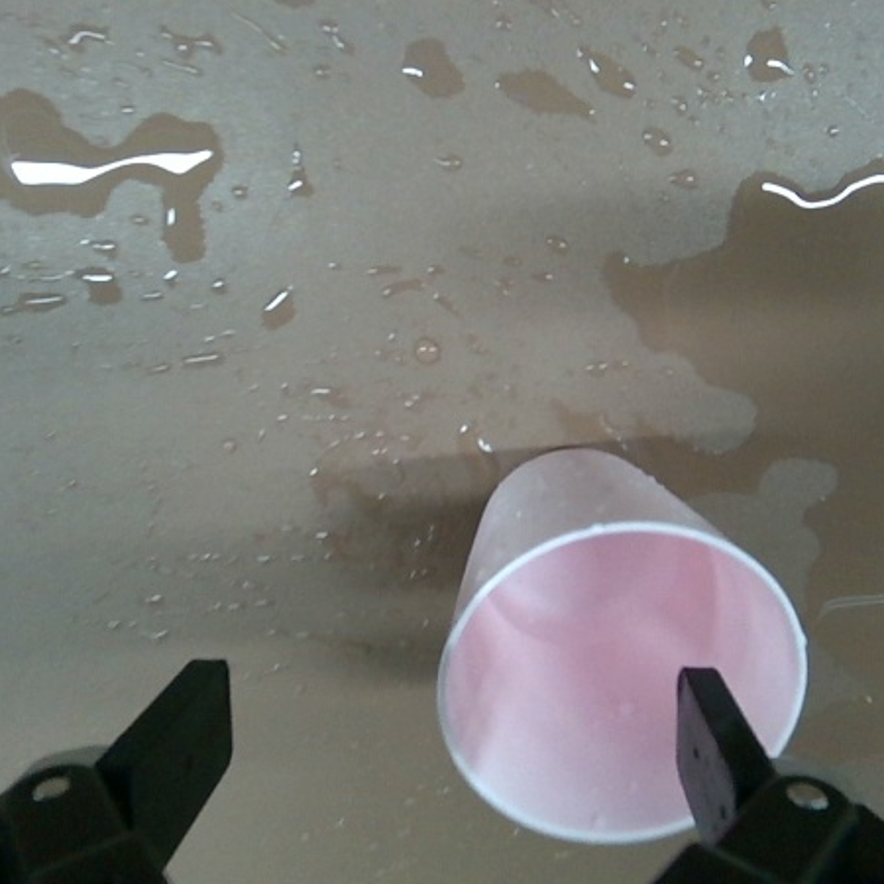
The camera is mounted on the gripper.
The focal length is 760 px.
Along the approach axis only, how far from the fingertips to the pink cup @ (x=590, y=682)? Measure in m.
Approx. 0.049 metres.
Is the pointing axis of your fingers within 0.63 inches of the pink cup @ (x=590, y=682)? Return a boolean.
False
